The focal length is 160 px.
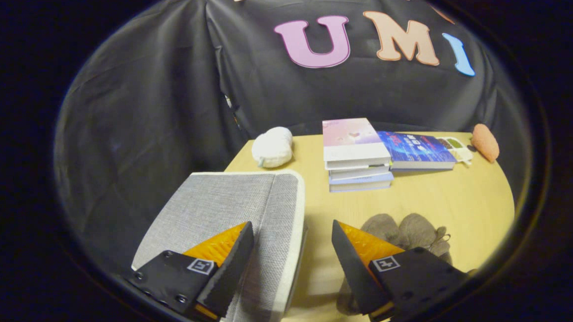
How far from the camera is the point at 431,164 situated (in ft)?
1.056

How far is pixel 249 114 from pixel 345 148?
593mm

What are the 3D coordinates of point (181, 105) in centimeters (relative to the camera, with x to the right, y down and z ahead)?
(-41.8, -25.1, 50.6)

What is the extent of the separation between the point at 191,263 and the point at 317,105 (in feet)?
2.640

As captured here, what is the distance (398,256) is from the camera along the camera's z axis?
5.9 cm

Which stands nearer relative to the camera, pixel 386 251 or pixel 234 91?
pixel 386 251

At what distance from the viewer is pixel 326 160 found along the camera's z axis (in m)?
0.365

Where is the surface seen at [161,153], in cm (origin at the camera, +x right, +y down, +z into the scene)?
(-44.2, -3.3, 44.7)

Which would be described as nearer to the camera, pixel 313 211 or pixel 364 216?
pixel 364 216

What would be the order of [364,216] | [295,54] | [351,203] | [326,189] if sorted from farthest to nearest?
[295,54], [326,189], [351,203], [364,216]

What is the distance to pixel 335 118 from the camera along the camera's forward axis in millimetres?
768

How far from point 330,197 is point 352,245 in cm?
30.9

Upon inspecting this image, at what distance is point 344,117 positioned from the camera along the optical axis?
2.465ft

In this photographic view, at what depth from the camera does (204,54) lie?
0.522m

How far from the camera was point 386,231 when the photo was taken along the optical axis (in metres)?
0.216

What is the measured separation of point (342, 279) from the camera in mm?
210

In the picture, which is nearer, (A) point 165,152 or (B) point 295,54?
(A) point 165,152

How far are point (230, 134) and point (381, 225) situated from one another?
76.5 cm

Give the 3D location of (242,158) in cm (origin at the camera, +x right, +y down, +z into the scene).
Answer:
(-17.9, -1.3, 64.6)

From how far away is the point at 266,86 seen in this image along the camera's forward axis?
2.336 feet

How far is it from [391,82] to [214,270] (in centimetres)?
85.5

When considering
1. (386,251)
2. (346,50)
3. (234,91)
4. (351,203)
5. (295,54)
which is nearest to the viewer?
(386,251)

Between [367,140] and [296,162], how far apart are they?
0.247 meters
